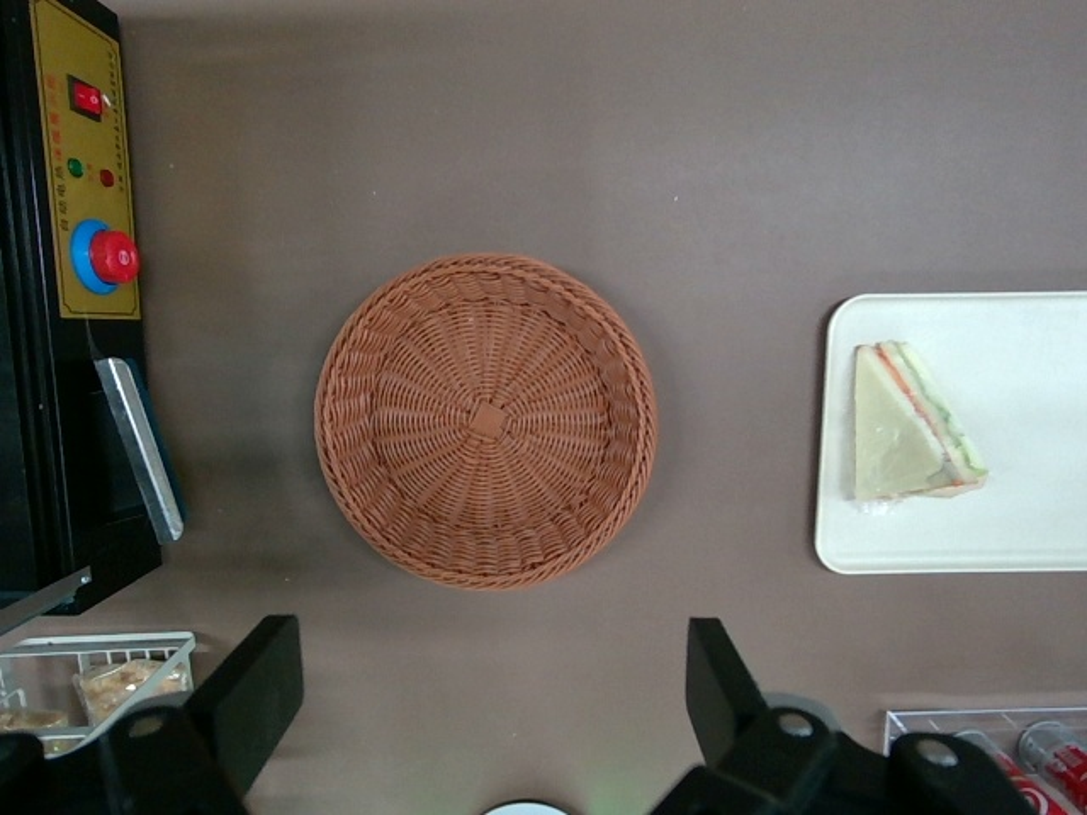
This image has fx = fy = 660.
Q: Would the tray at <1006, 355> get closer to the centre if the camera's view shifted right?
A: yes
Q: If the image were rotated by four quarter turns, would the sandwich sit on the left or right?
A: right
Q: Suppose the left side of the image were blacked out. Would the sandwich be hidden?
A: no
